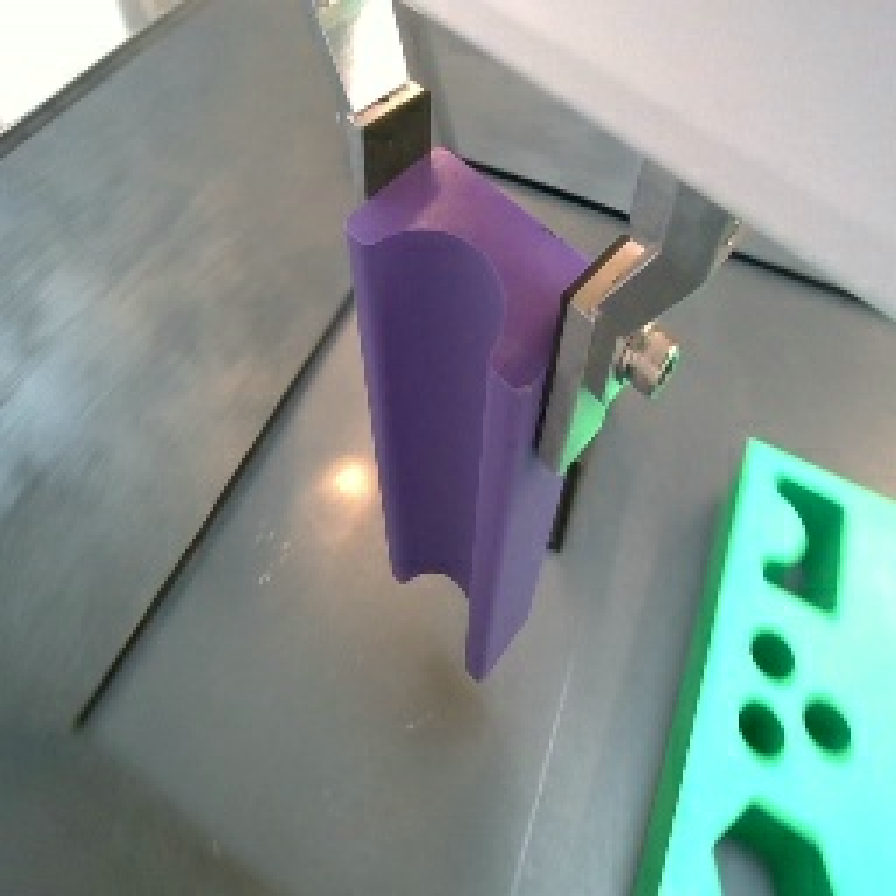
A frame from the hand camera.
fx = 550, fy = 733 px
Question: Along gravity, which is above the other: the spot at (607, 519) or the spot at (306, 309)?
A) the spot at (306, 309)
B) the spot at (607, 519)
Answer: A)

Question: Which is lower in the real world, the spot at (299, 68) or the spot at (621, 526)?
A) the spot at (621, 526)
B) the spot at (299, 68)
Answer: A)

